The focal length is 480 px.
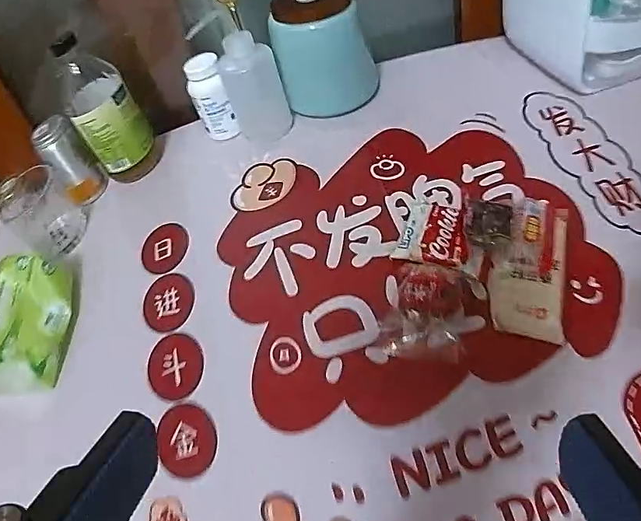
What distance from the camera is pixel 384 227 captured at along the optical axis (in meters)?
0.430

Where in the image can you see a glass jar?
[42,215]

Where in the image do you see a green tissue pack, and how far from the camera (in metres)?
(22, 323), 0.409 metres

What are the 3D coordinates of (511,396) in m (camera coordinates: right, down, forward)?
(0.138, 0.098, 0.319)

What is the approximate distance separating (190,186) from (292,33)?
0.200m

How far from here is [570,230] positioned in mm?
387

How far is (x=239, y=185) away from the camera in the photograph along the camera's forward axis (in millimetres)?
503

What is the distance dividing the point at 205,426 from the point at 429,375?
17.9 centimetres

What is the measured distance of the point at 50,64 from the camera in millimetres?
500

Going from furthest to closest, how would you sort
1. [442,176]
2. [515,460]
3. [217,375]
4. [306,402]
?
[442,176]
[217,375]
[306,402]
[515,460]

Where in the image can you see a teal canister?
(322, 55)

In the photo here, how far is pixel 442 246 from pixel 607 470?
316 millimetres

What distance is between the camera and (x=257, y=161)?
0.519 m

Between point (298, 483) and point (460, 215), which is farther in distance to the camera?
point (460, 215)

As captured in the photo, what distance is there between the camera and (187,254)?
46.3 centimetres

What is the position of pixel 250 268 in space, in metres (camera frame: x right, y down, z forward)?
(-0.064, 0.007, 0.435)

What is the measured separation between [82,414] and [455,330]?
0.336 m

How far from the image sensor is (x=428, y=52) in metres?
0.583

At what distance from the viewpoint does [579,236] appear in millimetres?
382

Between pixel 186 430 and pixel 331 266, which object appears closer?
pixel 186 430
